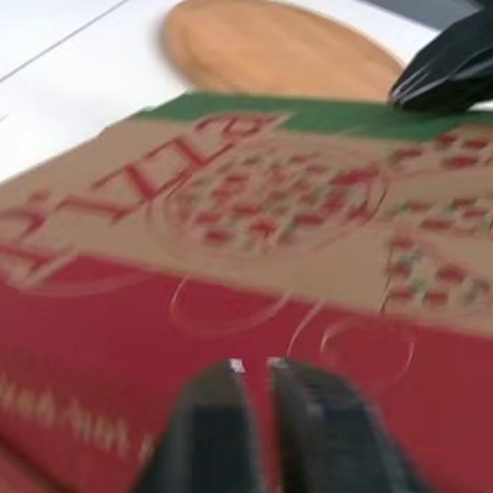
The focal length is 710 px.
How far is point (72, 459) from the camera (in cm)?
18.3
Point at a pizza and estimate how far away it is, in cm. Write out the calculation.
Pixel: (273, 198)
Endpoints: (157, 203), (383, 195)
Span in pixels = sqrt((383 - 157)^2 + (203 - 195)^2) = 226 px
Actual span: about 7.4 cm
Depth = focal length * actual span / span in pixels = 710 * 7.4 / 226 = 23.2 cm
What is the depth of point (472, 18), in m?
0.273
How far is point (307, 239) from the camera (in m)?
0.205
